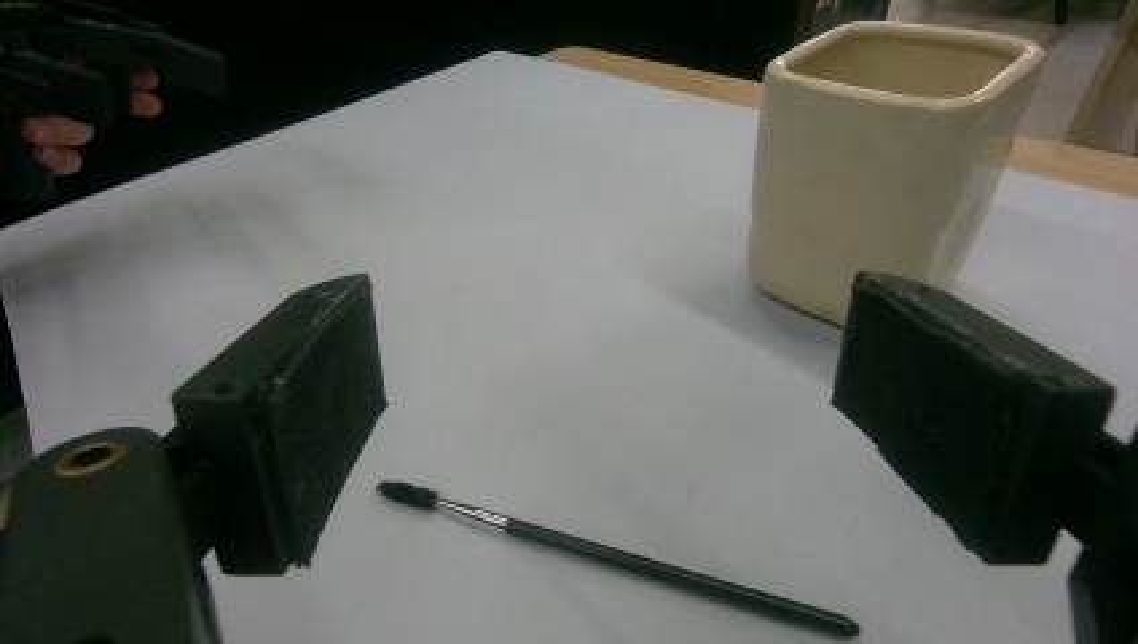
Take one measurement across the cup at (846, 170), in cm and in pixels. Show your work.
True span: about 9.1 cm
Edge pixels: (756, 159), (993, 189)
Span in the image = sqrt((993 - 756)^2 + (189 - 159)^2) = 239 px
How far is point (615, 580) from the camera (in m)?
0.189
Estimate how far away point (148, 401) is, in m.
0.284
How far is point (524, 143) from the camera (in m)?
0.466
